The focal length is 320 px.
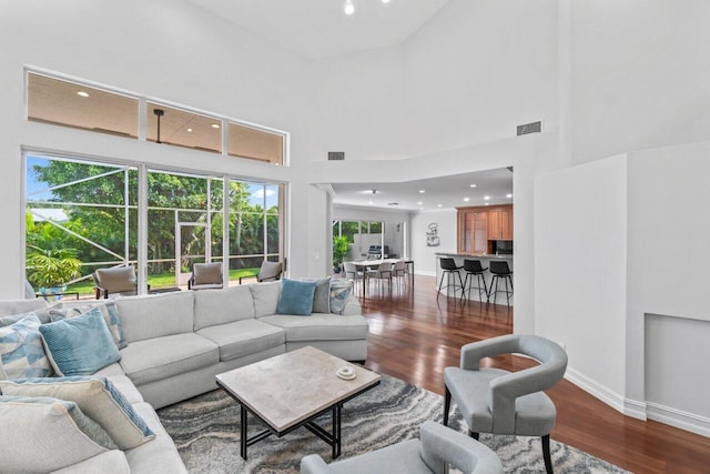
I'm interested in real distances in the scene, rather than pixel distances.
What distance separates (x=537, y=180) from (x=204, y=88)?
4945mm

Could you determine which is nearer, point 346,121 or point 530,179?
point 530,179

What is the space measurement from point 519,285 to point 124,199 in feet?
17.8

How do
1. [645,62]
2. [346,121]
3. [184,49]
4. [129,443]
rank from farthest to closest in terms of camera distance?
[346,121] > [184,49] > [645,62] > [129,443]

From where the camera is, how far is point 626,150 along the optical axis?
10.9ft

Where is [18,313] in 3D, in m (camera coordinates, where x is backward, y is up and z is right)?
(-2.55, -0.61, -2.70)

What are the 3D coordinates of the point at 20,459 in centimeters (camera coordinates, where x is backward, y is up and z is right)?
(-116, -81, -123)

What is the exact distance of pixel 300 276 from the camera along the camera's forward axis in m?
6.07

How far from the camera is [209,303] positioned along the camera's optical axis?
11.7 feet

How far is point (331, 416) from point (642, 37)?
470 cm

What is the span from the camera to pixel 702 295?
7.80 ft

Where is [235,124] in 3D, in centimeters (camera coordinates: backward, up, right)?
(-544, 192, -205)

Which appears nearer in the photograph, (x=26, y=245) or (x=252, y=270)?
(x=26, y=245)

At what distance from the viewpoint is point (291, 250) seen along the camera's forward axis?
601 centimetres

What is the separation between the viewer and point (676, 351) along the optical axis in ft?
8.26

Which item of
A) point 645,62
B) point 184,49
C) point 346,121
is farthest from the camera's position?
point 346,121

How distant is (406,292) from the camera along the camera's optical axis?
8273mm

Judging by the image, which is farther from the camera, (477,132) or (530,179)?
(477,132)

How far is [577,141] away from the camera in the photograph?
3.57m

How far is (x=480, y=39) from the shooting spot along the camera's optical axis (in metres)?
5.03

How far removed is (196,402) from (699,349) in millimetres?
4086

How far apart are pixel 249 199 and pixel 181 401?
3577 mm

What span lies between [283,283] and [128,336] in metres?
1.70
